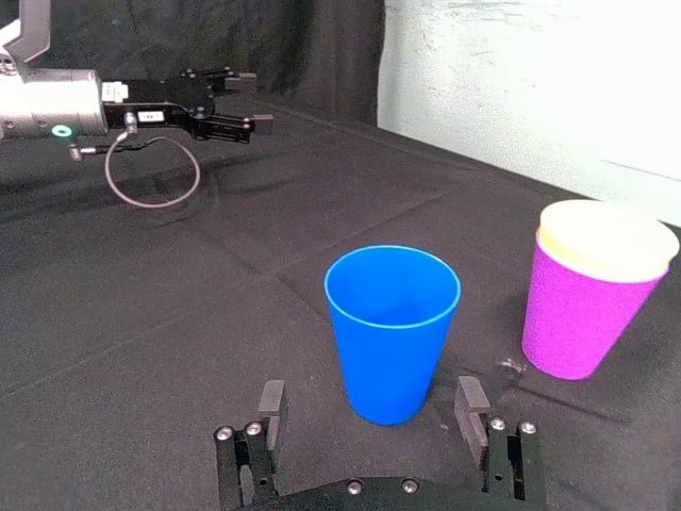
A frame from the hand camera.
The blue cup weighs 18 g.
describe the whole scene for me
A blue cup stands between the open fingers of the gripper in the foreground, on a surface covered in black cloth. To the right is a purple cup with yellow and whitish rims showing at its top, as if cups are nested in it. Another robot arm with a black gripper reaches in from the left, with dark fabric and a pale panel behind.
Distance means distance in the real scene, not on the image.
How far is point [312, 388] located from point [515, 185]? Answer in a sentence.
Point [312, 388] and point [515, 185] sit about 35.4 cm from each other.
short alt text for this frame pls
Robot grippers and plastic cups on black cloth
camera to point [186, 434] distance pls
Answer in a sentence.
The range from the camera to point [186, 434] is 22.3 cm.
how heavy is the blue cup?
The blue cup weighs 18 g.
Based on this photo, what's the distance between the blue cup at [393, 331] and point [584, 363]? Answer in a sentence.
In the real scene, the blue cup at [393, 331] and point [584, 363] are separated by 13.8 cm, point to point.
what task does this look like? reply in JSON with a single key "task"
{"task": "picking up or stacking cups"}
